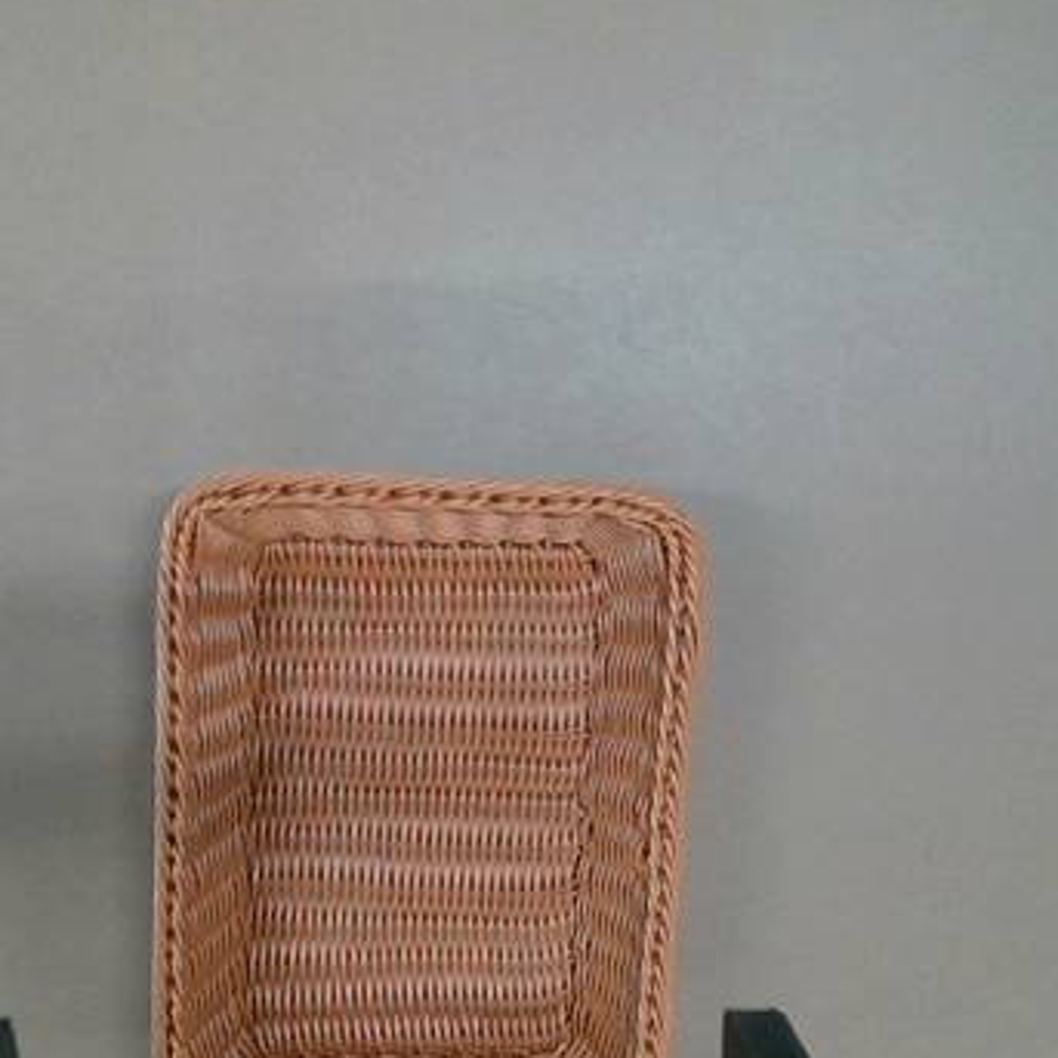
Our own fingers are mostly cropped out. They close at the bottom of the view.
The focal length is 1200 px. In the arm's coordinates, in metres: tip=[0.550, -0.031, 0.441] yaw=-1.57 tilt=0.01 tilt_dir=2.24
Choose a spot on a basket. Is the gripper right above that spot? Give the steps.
Basket: at (430, 828)
Where the gripper would land: (429, 615)
Error right in the image ~ -0.001 m
Error up in the image ~ -0.108 m
Image right, in the arm's axes = (cos(yaw), sin(yaw)) = (cos(-1.57), sin(-1.57)) = (0.001, -1.000)
Image up, in the arm's axes = (-sin(yaw), cos(yaw)) = (1.000, 0.001)
Move = error right * image right + error up * image up = -0.001 * (0.001, -1.000) + (-0.108) * (1.000, 0.001) = (-0.108, 0.001) m
Goal = tip + move = (0.550, -0.031) + (-0.108, 0.001) = (0.442, -0.030) m
Distance to move = sqrt((-0.108)**2 + 0.001**2) = 0.108 m
Lined up (within 0.02 m)? 0.108 >= 0.02, so no
